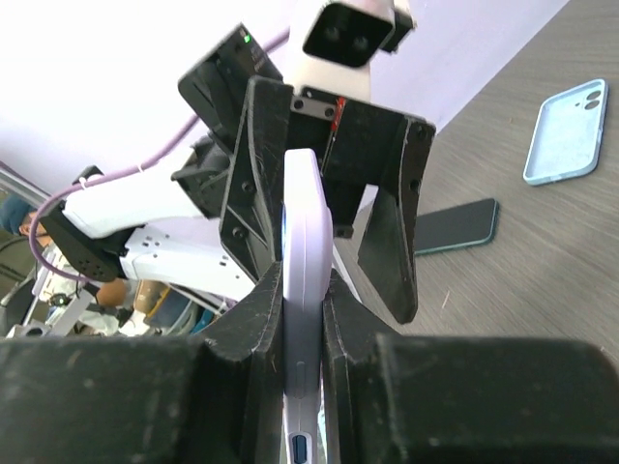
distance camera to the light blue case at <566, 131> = 46 cm.
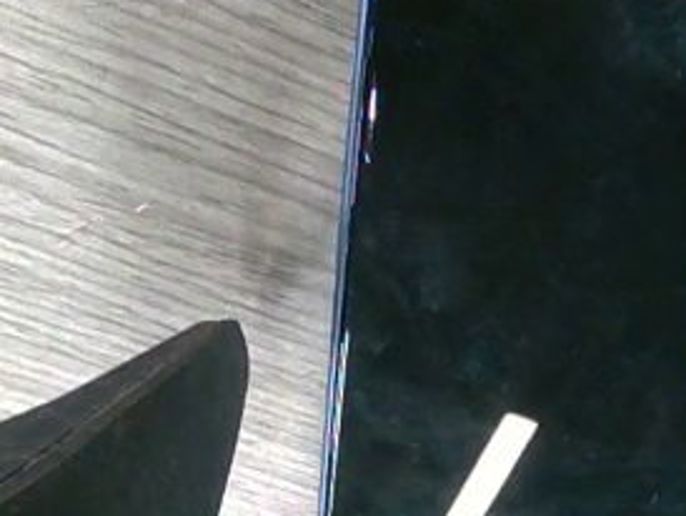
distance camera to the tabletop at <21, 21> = 15 cm.
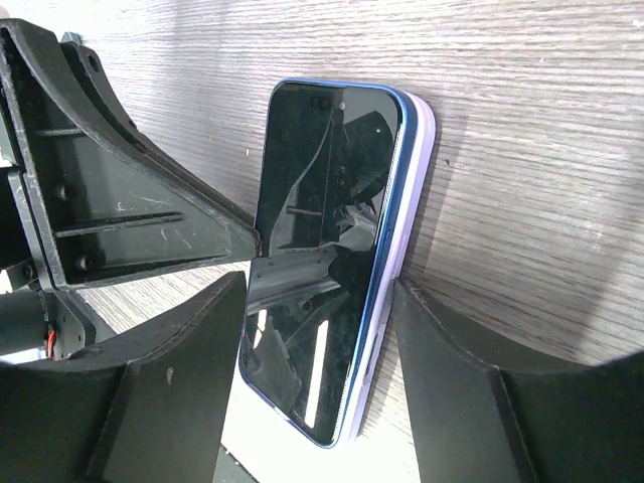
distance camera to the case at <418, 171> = 13 cm.
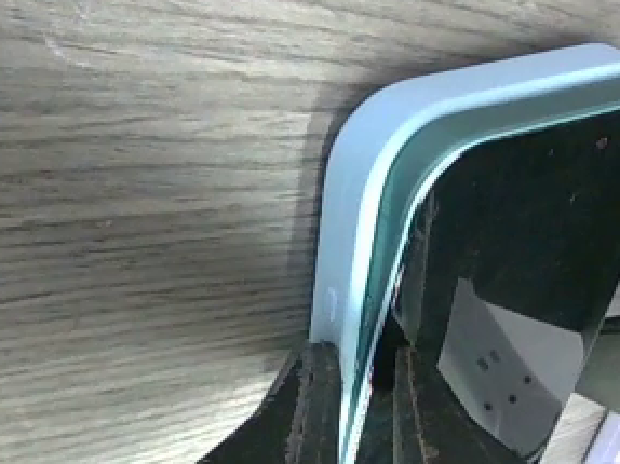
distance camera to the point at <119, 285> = 12 cm.
